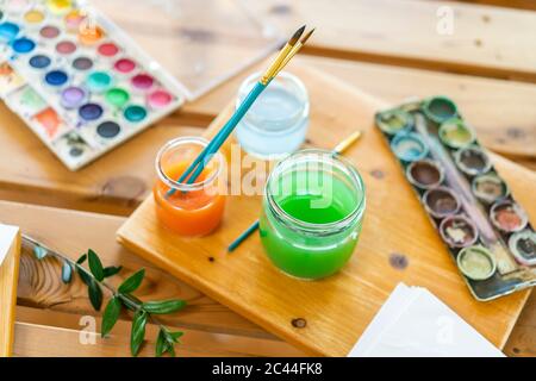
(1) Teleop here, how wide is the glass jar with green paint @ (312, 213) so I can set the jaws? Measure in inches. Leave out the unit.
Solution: 2.7
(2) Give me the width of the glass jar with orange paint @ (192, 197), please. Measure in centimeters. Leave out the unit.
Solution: 5.0
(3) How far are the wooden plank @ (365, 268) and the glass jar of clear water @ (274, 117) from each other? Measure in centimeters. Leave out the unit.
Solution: 13.3
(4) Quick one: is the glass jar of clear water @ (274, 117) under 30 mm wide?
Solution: no
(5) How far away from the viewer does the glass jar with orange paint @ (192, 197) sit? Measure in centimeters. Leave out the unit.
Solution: 80.0
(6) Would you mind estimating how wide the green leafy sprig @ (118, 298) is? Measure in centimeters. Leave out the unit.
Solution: 5.3
